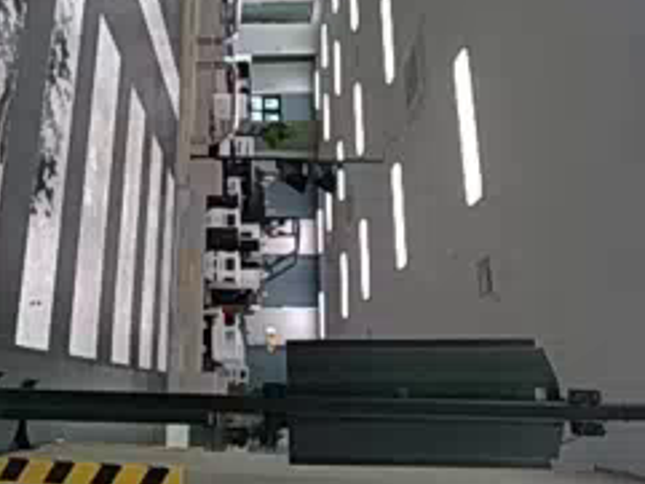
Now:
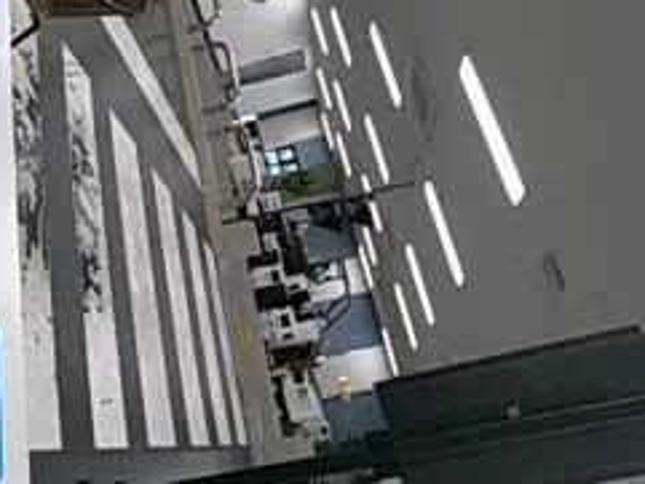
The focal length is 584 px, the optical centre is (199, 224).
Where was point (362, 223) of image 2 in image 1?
[326, 188]
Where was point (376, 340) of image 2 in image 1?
[311, 302]
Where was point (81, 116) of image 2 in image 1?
[70, 15]
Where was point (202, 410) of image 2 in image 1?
[128, 331]
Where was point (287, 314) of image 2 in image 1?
[233, 258]
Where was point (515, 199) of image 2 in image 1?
[471, 199]
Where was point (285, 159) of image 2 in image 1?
[268, 107]
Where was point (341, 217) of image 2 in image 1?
[306, 178]
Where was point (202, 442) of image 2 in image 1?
[121, 360]
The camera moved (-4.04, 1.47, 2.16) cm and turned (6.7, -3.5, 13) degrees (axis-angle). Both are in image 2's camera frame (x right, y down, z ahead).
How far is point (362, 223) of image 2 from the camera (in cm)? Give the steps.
In image 1: (326, 188)
Lens distortion: small
Corrected for the turn = (326, 188) rotated by (-6.7, 3.5, -13) degrees = (359, 224)
Parallax in x = 359 − 362 = -3 px, too small to triangulate
Depth by eye ≈ 723.9 cm
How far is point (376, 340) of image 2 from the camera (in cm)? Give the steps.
In image 1: (311, 302)
Lens distortion: small
Corrected for the turn = (311, 302) rotated by (-6.7, 3.5, -13) degrees = (374, 341)
Parallax in x = 374 − 376 = -2 px, too small to triangulate
Depth by eye ≈ 764.6 cm
